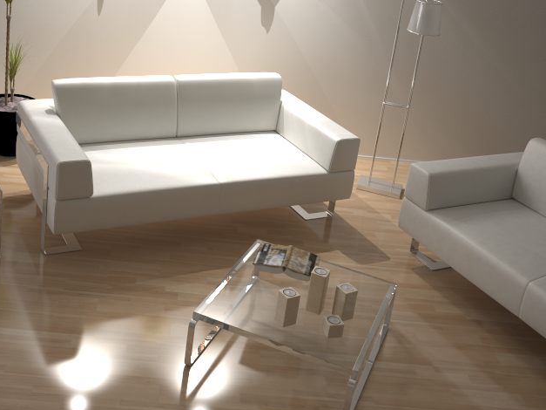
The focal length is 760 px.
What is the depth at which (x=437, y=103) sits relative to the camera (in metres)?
5.60

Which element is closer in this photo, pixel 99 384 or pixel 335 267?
pixel 99 384

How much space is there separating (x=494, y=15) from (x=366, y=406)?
10.4 feet

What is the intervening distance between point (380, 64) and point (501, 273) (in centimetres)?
216

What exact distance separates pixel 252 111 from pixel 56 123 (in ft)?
4.20

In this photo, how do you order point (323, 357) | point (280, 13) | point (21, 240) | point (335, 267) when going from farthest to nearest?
1. point (280, 13)
2. point (21, 240)
3. point (335, 267)
4. point (323, 357)

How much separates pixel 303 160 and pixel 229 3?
1.38 meters

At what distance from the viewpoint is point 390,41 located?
5354 mm

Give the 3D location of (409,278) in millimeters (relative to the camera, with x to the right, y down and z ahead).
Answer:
(724, 380, 4242)

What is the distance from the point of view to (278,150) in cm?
454

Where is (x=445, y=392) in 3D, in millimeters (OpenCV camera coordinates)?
(721, 773, 3441)

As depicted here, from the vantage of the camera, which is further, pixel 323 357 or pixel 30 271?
pixel 30 271

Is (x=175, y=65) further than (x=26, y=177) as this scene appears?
Yes

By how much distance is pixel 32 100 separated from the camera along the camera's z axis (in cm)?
422

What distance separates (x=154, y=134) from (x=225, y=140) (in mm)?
434

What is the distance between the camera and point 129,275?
3.85 metres

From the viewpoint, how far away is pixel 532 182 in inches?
169

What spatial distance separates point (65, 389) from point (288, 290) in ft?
3.15

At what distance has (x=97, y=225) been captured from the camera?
3.80 meters

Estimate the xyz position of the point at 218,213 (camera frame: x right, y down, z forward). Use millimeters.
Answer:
(-297, 41, 4149)

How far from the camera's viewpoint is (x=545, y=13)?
211 inches

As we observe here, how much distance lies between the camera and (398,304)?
4001 millimetres

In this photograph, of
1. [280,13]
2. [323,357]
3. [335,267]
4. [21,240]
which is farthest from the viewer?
[280,13]
